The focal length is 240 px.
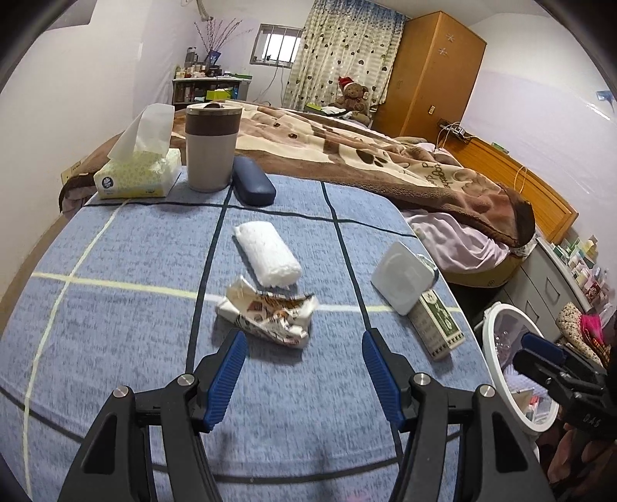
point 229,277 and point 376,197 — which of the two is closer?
point 229,277

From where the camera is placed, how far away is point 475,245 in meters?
0.656

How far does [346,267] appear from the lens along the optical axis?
0.286 meters

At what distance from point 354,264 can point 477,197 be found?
2.852 ft

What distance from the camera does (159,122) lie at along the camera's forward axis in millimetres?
252

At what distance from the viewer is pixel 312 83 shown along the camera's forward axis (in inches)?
77.22

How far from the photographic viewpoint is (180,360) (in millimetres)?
159

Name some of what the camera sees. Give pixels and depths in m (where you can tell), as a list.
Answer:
- crumpled printed wrapper [270,314]: 0.192 m
- dark blue glasses case [252,183]
- white foam roll [268,255]: 0.234 m
- crushed white cup [403,278]: 0.240 m
- white trash bin [497,367]: 0.211 m
- tall lidded tumbler [212,148]: 0.294 m

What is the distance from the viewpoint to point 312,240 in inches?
12.12

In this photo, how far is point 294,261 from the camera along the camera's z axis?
0.234m

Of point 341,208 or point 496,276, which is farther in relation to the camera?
point 496,276

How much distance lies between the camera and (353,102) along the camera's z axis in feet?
6.700

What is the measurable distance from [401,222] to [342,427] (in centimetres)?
36.8

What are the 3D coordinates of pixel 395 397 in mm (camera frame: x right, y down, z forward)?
(31, 44, 70)

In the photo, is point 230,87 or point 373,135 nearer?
point 373,135

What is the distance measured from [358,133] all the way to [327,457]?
1559mm

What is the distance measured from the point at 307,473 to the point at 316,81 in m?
2.838

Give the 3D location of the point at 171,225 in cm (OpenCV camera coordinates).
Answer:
(-17.2, -5.8, 26.4)
